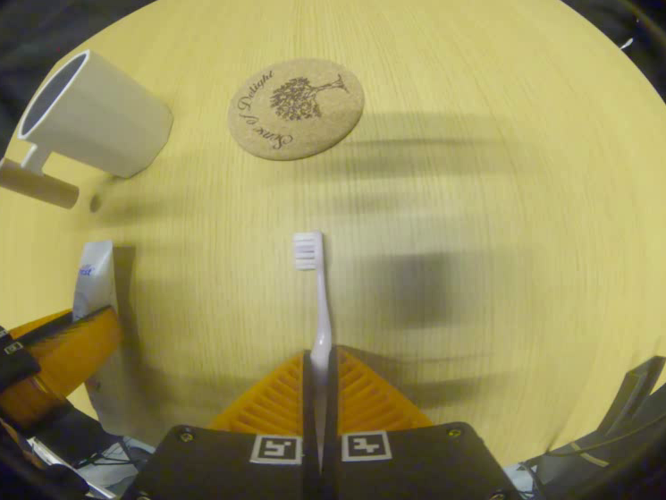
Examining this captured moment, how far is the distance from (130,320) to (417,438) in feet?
0.680

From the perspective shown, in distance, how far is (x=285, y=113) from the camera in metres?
0.178

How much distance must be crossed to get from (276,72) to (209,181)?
0.110 meters

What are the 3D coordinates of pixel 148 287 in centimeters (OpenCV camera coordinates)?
(-12.9, 2.9, 17.6)

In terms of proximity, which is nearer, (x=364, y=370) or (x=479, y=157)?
(x=364, y=370)

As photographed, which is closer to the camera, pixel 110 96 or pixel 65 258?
pixel 110 96

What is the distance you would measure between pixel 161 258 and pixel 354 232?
0.131m

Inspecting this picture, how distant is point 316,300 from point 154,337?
123mm

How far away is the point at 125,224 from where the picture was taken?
0.186 m

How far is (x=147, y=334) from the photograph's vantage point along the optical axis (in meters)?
0.172

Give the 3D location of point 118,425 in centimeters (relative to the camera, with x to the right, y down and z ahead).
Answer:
(-16.0, 15.1, 13.7)

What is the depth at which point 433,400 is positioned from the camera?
0.470ft

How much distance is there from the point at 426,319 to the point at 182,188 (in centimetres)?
18.3

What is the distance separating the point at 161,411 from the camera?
0.536 ft

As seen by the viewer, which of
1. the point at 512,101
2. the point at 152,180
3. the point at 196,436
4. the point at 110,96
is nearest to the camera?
the point at 196,436

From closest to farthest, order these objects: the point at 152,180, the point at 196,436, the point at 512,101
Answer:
the point at 196,436 → the point at 512,101 → the point at 152,180

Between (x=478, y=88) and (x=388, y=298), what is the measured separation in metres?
0.177

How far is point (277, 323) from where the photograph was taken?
6.34 inches

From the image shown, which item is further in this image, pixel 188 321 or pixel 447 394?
pixel 188 321

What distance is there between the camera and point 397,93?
6.68 inches

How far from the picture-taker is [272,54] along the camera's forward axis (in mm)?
191

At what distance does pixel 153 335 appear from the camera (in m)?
0.171

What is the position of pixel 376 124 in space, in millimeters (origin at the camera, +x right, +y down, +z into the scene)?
(29, -89, 169)
